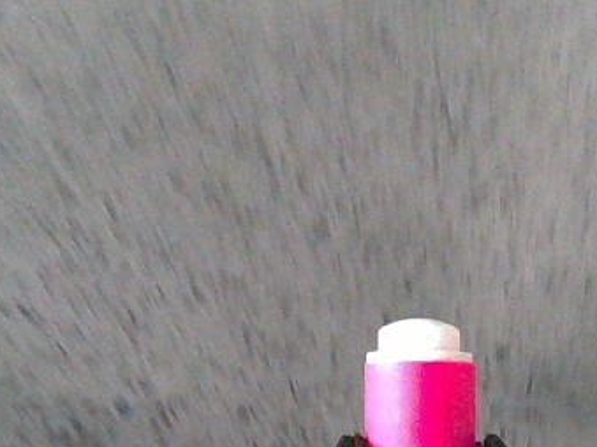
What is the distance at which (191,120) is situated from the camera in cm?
19.9

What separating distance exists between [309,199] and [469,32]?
0.070 metres

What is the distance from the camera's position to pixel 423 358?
9.1 cm

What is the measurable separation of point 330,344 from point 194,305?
0.114 ft

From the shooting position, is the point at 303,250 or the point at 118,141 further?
the point at 118,141

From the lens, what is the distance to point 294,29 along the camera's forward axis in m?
0.211

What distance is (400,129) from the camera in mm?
190

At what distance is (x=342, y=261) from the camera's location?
0.173 metres

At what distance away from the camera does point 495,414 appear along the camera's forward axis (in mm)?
150

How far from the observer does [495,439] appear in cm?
9.2

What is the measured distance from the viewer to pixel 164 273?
6.93 inches

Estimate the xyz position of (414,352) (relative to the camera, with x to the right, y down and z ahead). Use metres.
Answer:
(0.015, 0.017, 0.092)

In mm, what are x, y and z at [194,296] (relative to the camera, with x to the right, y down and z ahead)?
(-25, 18, 172)

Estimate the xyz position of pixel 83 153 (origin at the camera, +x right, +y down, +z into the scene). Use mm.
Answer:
(-58, -18, 197)

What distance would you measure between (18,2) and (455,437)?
0.651 ft

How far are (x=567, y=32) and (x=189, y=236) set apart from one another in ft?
0.393

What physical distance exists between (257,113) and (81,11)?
68 mm

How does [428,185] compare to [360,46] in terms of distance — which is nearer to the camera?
[428,185]

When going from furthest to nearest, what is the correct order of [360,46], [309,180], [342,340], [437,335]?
[360,46] → [309,180] → [342,340] → [437,335]

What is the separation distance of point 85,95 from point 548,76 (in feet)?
0.424

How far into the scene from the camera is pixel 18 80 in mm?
213

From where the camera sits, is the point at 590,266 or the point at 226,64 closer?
the point at 590,266

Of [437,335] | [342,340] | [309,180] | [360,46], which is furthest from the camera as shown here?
[360,46]
